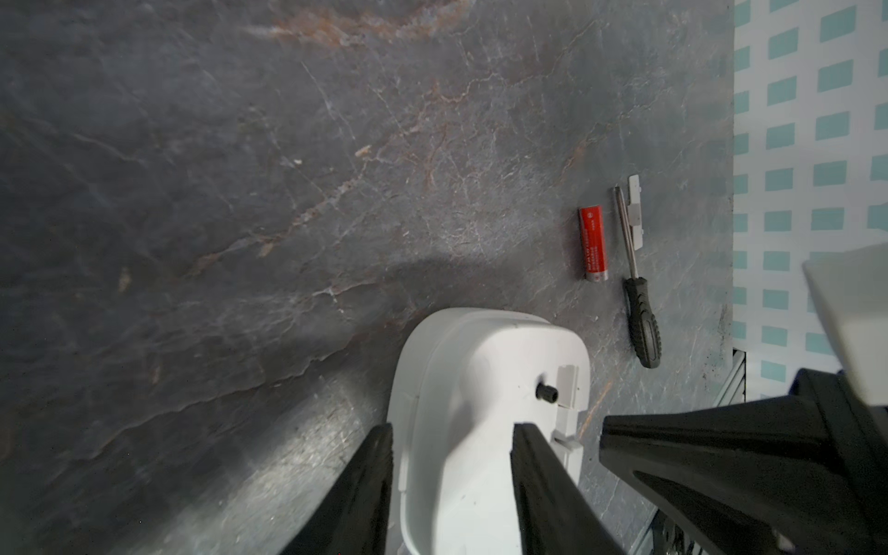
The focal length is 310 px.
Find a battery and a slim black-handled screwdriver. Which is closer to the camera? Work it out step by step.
Battery: pixel (590, 214), depth ≈ 20.1 cm
Slim black-handled screwdriver: pixel (643, 322), depth ≈ 25.1 cm
Depths: 20.1 < 25.1
Closer to the camera: battery
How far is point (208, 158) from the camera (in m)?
0.089
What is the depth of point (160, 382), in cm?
8.5
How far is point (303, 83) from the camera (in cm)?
10.4
